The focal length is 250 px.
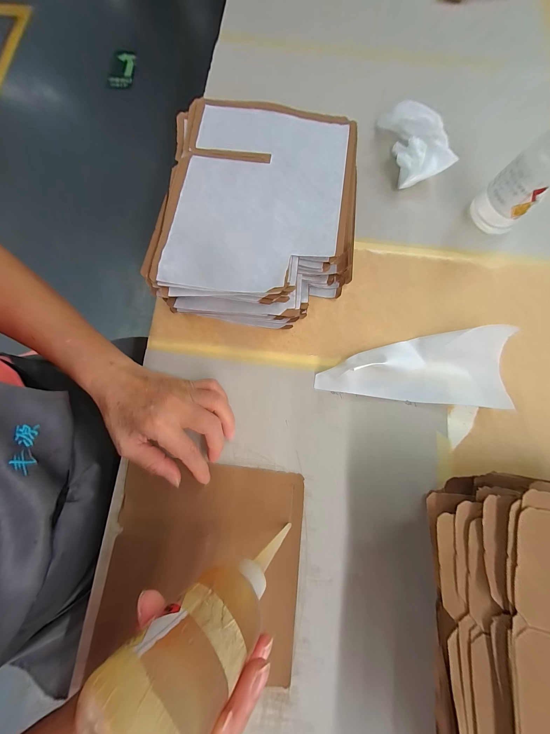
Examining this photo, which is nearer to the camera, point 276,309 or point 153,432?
point 153,432

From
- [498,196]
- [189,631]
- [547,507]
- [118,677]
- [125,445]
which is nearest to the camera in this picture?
[118,677]

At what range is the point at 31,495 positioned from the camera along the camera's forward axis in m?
0.195

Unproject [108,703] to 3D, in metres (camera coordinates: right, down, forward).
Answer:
(-0.077, 0.155, 0.115)

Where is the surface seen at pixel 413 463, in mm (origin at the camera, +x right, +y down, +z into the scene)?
(156, 108, 280)

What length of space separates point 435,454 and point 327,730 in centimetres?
28.1

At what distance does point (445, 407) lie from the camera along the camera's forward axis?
0.293m

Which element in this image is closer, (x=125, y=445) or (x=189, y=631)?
(x=189, y=631)

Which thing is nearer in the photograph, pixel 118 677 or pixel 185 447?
pixel 118 677

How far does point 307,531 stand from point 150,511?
17.0cm

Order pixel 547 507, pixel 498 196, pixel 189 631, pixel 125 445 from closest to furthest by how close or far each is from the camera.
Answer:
pixel 189 631
pixel 547 507
pixel 125 445
pixel 498 196

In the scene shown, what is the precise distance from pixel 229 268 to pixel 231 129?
0.193 meters

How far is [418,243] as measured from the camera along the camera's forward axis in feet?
1.103

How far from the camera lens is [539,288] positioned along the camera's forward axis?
1.048ft

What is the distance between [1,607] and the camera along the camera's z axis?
18.9cm

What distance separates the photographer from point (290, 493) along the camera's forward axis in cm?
27.7

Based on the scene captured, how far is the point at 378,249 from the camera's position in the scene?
335 millimetres

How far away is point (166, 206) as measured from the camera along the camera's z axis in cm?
28.0

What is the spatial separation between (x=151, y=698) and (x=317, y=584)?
0.186m

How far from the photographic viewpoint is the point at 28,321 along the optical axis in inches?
9.72

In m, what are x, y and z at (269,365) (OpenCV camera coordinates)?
(-0.007, -0.001, 0.303)

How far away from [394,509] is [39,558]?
33.2 cm

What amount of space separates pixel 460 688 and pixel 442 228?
456 millimetres
